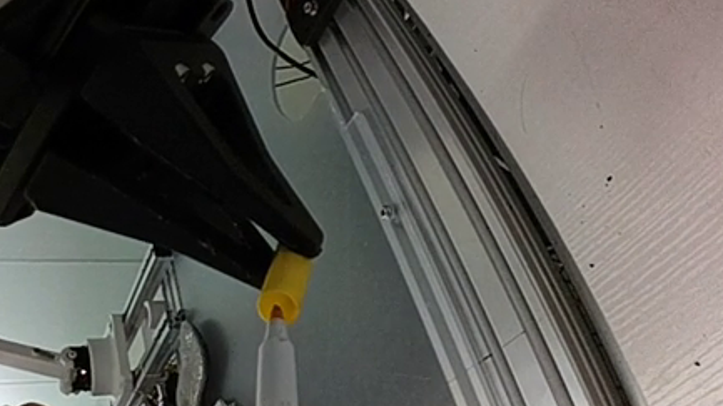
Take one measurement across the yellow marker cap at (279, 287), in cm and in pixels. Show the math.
True size ≈ 1.2 cm
Opposite edges: (263, 281), (304, 296)
Apparent size = √((304 − 263)² + (296 − 281)²) = 44 px
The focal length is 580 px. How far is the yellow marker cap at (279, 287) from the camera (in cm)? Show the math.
Depth = focal length × true size ÷ apparent size = 580 × 1.2 ÷ 44 = 15.8 cm
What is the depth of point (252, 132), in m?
0.182
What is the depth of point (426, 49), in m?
0.380
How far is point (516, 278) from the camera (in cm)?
30.0
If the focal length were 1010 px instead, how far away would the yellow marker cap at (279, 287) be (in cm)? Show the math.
Depth = focal length × true size ÷ apparent size = 1010 × 1.2 ÷ 44 = 27.5 cm
